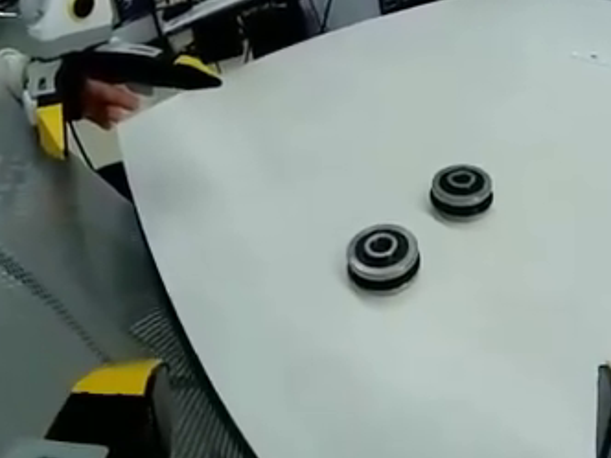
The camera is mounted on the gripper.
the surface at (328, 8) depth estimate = 2.26 metres.
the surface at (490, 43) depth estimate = 0.49 metres.
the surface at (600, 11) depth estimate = 0.58 metres.
